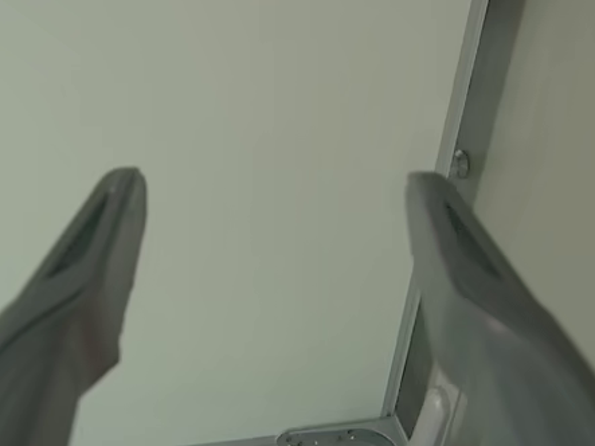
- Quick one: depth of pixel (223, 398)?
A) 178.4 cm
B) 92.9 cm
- B) 92.9 cm
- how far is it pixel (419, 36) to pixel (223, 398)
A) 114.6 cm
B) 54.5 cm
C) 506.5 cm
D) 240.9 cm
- B) 54.5 cm
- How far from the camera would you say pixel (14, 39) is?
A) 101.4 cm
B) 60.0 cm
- B) 60.0 cm
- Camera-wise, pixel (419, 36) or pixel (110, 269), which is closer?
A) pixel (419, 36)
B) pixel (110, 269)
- B) pixel (110, 269)
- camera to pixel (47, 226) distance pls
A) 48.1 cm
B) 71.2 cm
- B) 71.2 cm
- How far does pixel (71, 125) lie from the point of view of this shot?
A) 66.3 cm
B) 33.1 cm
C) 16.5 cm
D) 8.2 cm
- A) 66.3 cm
